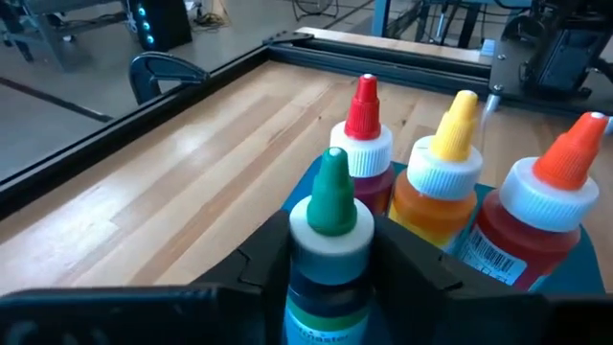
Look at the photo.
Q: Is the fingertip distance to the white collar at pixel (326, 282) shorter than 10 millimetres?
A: no
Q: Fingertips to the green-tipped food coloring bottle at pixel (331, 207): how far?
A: 1.1 inches
